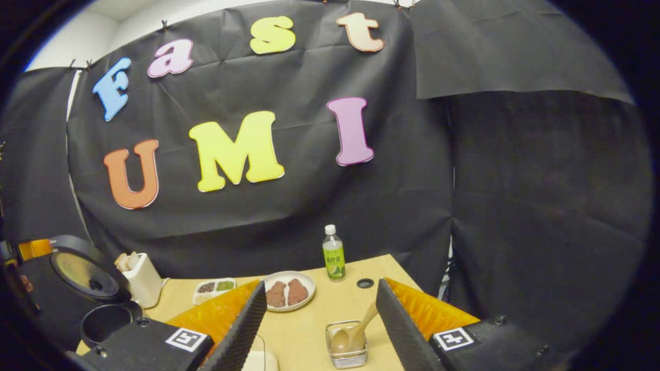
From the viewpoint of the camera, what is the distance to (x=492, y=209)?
76.5cm

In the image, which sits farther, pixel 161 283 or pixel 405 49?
pixel 405 49

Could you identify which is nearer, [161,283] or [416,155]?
[161,283]

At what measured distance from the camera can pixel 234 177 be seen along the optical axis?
0.87m

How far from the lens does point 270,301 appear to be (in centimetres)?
59.5

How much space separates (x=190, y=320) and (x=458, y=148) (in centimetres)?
111.2

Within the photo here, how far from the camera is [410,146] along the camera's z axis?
987mm

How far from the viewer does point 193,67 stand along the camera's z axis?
75.7cm

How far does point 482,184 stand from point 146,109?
60.17 inches

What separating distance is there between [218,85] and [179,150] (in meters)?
0.36

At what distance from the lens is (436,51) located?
837 millimetres

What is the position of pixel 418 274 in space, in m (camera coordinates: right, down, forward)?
(0.478, 0.532, 1.054)

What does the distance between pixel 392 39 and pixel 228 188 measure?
1.20m

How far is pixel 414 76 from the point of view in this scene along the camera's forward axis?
3.192 ft

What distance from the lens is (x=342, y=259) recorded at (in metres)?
0.69

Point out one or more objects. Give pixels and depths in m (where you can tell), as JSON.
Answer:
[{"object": "white toaster", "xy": [140, 278], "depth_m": 0.500}, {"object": "clear chopstick holder", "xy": [347, 358]}, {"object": "cooker", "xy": [106, 321]}, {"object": "green bottle", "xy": [332, 255], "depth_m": 0.672}]

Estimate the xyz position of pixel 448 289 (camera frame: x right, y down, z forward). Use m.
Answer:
(0.714, 0.689, 1.073)
